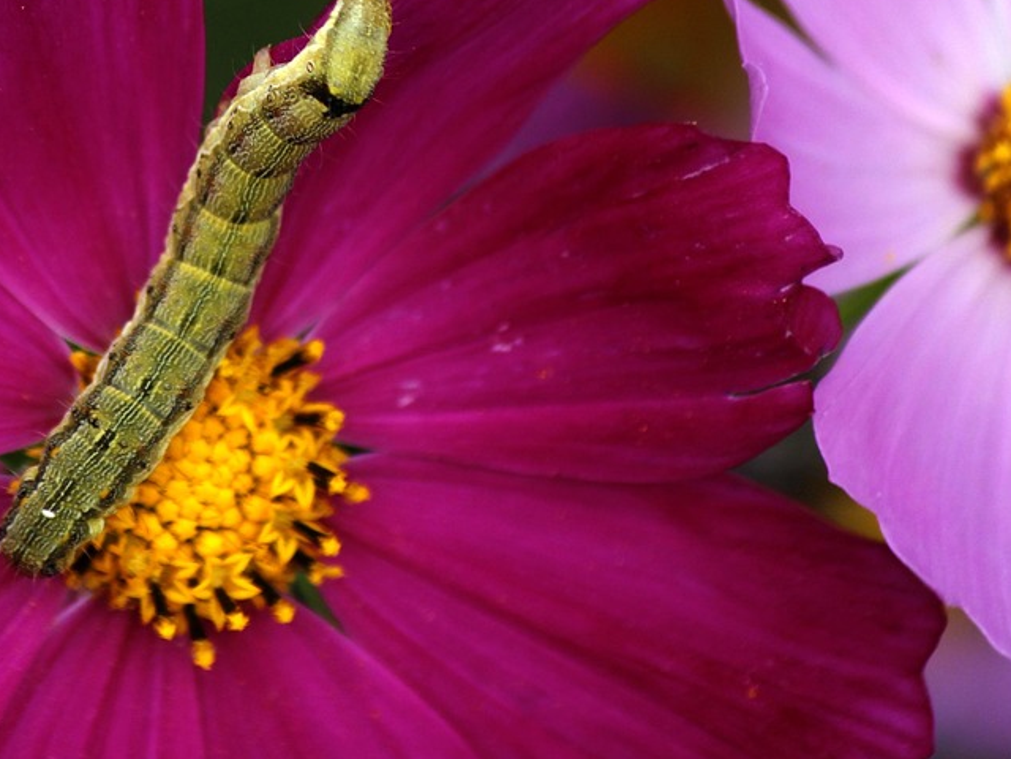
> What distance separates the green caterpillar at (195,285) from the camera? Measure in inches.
6.4
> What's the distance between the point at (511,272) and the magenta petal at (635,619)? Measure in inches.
0.7
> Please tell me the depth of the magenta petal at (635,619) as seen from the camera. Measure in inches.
6.5
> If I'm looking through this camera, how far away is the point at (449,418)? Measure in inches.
6.7
